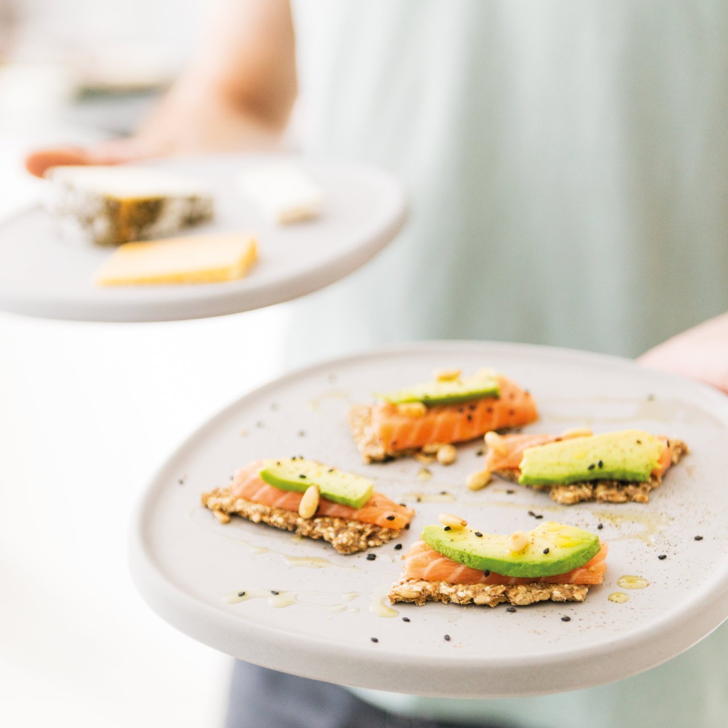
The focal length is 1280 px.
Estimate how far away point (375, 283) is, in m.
0.841
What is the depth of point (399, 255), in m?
0.829
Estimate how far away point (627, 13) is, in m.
0.721
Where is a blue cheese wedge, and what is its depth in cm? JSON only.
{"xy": [122, 204], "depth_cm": 70.2}
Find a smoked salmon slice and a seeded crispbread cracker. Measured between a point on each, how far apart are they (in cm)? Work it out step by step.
Smoked salmon slice: at (466, 574), depth ≈ 50.1 cm
Seeded crispbread cracker: at (299, 525), depth ≈ 53.4 cm
Difference in the image plane ≈ 6.9 cm
Depth difference = 53.4 - 50.1 = 3.3 cm
Straight-line distance = √(difference in the image plane² + depth difference²) = √(6.9² + 3.3²) = 7.6 cm
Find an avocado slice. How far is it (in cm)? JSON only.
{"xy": [525, 563], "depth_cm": 49.6}
